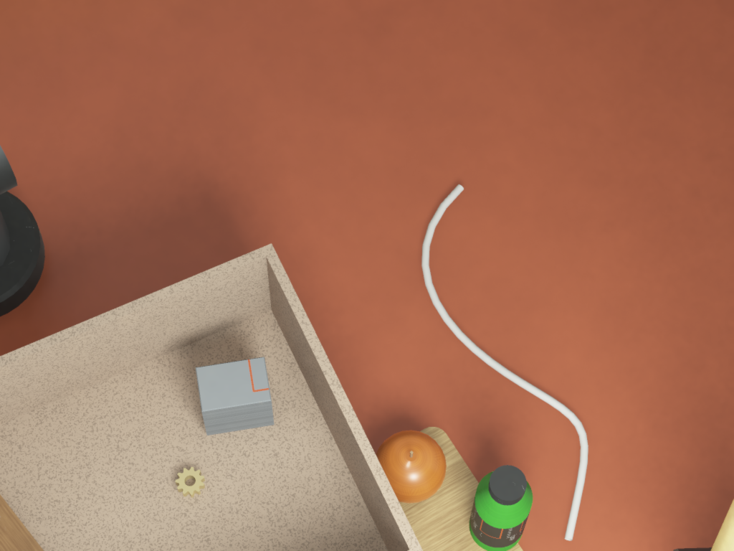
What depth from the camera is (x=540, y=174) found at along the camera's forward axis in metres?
1.679

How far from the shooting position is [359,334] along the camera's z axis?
1610 millimetres

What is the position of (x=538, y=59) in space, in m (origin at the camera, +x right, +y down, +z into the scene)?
(0.168, -0.210, 1.730)

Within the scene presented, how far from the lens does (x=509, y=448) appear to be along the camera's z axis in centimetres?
156.7

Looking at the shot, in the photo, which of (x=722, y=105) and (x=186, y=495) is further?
(x=722, y=105)

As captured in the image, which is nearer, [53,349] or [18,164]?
[53,349]

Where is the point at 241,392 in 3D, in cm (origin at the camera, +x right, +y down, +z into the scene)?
(-10.7, 10.0, 151.3)

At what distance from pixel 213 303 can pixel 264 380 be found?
0.084 m

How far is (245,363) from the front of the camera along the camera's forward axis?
4.999 feet

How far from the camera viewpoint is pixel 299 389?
5.193 feet

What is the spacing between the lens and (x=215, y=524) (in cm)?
153.1

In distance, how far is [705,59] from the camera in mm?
1732

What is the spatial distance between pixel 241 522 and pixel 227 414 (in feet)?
0.313

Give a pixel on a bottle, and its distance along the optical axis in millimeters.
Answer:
(500, 509), 1436 millimeters

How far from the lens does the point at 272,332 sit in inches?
63.18

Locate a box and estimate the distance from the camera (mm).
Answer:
[235,396], 1511 mm

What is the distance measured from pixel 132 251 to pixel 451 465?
35.7cm

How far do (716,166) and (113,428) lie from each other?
617 mm
